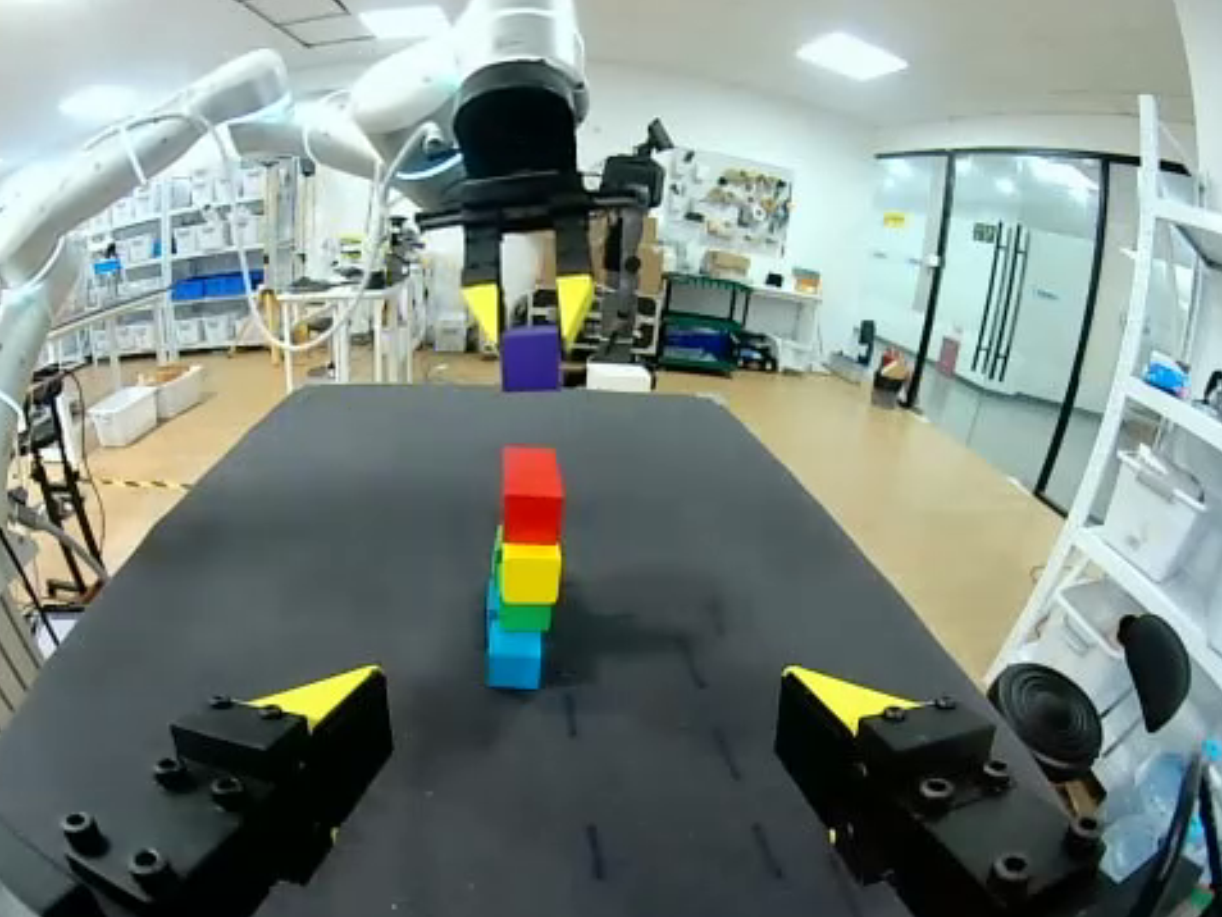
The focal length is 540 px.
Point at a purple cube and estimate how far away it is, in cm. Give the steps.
Pixel: (531, 344)
Edge pixels: (530, 326), (530, 390)
Span in the image = 390 - 326 = 64 px
Real span ≈ 3.3 cm
Distance from the camera = focal length · real span / span in the image = 540 · 3.3 / 64 = 27.8 cm
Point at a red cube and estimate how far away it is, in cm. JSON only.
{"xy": [531, 490], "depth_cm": 27.9}
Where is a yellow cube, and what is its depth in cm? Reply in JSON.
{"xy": [531, 567], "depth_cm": 28.0}
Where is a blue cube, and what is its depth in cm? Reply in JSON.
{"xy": [516, 651], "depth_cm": 29.4}
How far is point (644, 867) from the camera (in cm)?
20.7
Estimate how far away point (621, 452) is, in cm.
64.4
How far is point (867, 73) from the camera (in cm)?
264.2
